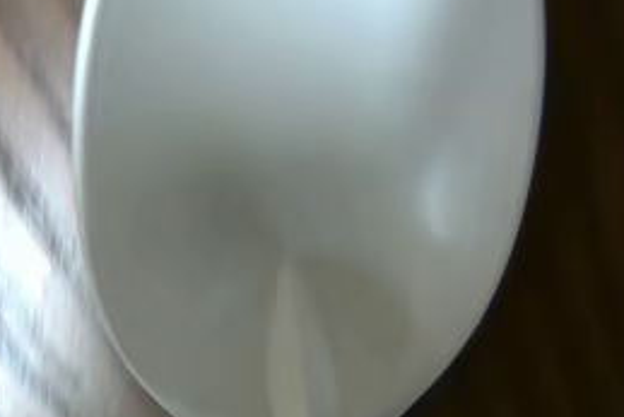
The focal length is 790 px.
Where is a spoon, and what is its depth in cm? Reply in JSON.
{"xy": [312, 80], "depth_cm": 6.5}
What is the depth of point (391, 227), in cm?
7.1
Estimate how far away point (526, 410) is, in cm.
8.4
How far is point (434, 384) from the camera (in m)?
0.08
